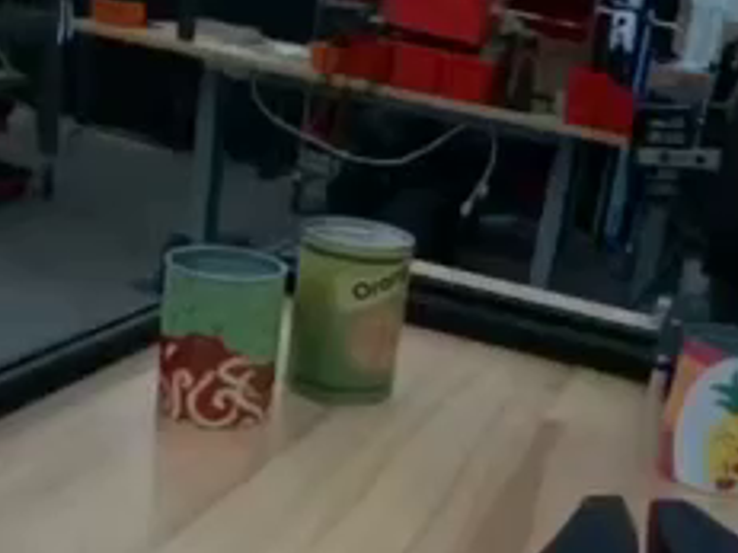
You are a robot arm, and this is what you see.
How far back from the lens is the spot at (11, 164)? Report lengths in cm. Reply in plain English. The depth of the spot at (11, 164) is 452 cm.
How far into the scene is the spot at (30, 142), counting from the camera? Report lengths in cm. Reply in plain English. The distance between the lens and the spot at (30, 142) is 479 cm.
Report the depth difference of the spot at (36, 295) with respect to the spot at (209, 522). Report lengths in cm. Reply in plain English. With the spot at (209, 522) set to zero depth, the spot at (36, 295) sits at 292 cm.
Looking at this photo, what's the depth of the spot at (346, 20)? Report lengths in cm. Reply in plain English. Looking through the camera, the spot at (346, 20) is about 354 cm away.
